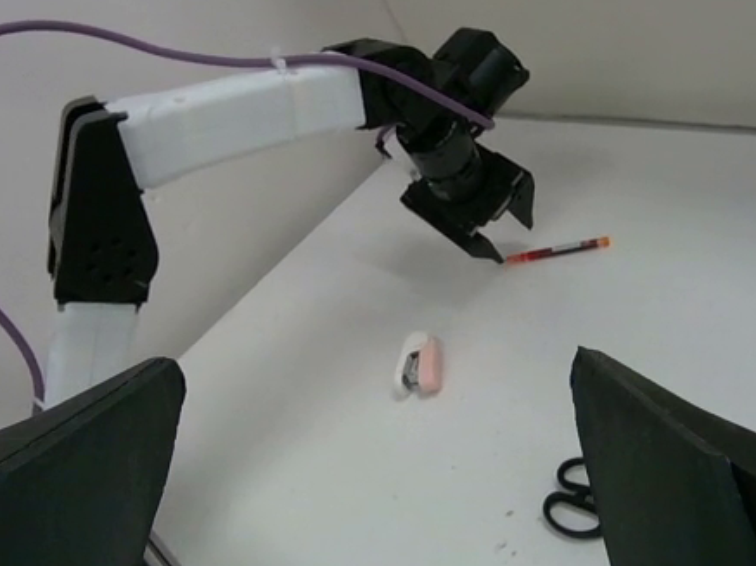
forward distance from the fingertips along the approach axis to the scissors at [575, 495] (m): 0.124
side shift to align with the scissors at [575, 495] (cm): 13.8 to the right
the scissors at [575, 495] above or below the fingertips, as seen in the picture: below
